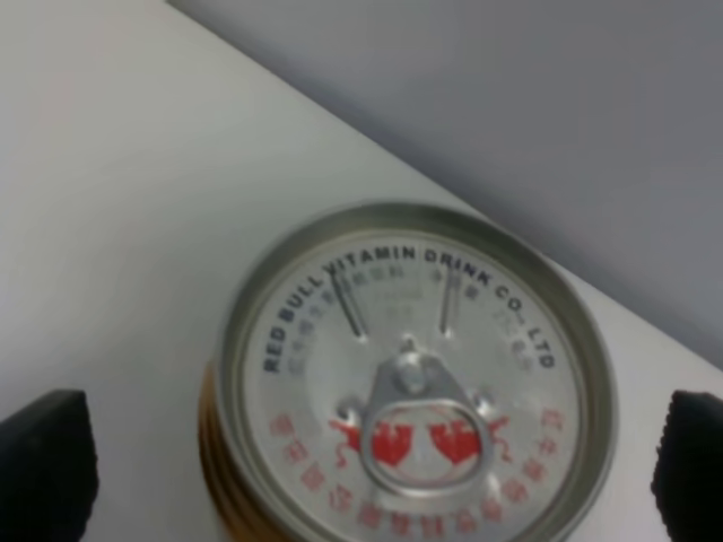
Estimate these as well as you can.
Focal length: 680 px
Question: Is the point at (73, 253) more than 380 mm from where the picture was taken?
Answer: no

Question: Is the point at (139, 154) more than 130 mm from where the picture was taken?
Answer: yes

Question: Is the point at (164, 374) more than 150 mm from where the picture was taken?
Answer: yes

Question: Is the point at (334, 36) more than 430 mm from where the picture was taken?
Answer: no

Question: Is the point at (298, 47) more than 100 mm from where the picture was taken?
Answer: yes

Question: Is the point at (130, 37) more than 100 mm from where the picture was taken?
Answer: yes

